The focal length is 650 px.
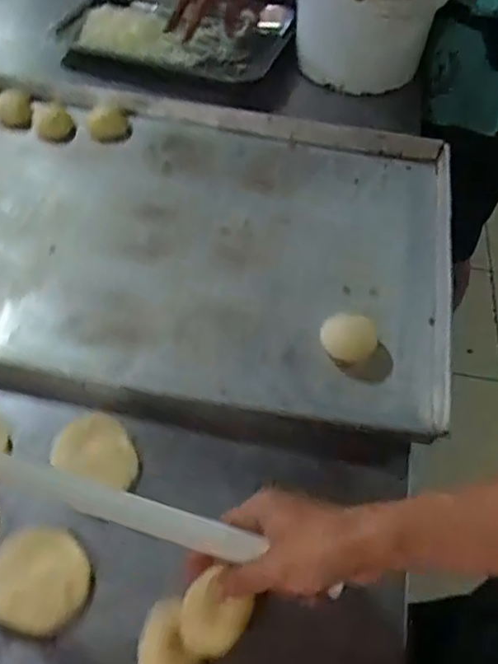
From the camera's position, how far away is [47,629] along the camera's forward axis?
0.496m

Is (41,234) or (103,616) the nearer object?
(103,616)

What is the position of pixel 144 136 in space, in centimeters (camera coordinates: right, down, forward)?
(-13.7, -25.8, 84.7)

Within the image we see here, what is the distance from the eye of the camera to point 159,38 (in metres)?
0.989

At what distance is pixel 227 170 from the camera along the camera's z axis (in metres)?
0.834

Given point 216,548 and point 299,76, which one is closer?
point 216,548

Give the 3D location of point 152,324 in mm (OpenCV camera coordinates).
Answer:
(-98, -7, 666)

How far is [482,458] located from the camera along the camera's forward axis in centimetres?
159.2

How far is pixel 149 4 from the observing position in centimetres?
109.2

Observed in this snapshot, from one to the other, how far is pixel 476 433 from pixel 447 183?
95.3cm

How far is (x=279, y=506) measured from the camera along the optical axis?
0.468 metres

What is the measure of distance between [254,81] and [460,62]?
332 millimetres

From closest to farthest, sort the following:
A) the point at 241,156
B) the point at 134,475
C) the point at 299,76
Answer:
the point at 134,475, the point at 241,156, the point at 299,76

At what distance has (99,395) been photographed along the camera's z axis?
0.617 m

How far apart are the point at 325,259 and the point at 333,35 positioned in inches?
16.86

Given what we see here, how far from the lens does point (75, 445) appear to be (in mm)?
561

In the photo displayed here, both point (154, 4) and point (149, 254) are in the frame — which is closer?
point (149, 254)

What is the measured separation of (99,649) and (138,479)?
13.3 cm

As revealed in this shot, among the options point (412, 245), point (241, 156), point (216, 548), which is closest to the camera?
point (216, 548)

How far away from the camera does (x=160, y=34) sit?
992 mm

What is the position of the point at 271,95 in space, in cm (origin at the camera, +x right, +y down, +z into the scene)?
(3.2, -33.3, 90.0)

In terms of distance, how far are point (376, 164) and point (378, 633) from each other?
1.915 ft

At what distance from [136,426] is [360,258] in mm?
316
